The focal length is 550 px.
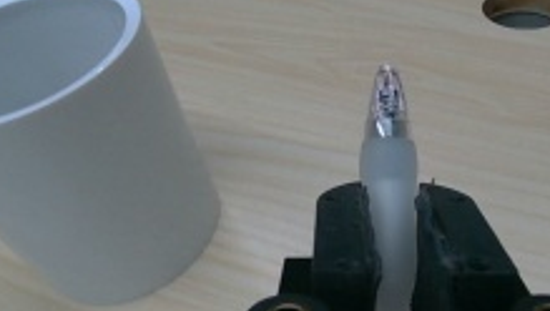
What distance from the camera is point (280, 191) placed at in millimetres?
251

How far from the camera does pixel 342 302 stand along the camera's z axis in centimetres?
7.4

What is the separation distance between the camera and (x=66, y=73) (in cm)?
24.0

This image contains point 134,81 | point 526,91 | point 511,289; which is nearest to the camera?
point 511,289

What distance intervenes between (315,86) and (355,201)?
0.700ft

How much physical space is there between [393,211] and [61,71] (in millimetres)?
184

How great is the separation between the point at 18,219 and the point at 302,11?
0.23 m

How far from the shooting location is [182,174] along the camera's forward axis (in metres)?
0.21

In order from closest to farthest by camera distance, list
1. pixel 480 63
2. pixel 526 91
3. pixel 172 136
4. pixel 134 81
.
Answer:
pixel 134 81 → pixel 172 136 → pixel 526 91 → pixel 480 63

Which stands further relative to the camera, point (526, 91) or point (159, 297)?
point (526, 91)

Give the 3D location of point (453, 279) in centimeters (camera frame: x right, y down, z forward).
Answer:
(2.4, 1.7, 7.2)

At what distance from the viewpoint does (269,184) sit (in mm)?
256

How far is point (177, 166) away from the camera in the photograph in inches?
8.28

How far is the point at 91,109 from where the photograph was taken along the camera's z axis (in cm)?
17.2

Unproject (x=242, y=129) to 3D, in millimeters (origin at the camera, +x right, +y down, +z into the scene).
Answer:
(-16, -13, 289)

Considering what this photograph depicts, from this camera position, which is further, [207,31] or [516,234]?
[207,31]

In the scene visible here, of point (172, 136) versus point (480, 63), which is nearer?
point (172, 136)

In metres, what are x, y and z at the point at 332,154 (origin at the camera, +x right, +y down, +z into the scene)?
(0.028, 0.000, 0.261)

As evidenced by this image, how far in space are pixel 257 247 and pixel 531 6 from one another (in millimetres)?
243

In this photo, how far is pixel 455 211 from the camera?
0.288ft

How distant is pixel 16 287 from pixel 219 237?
8.9 cm

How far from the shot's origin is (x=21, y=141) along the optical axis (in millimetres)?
167

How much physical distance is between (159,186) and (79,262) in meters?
0.04
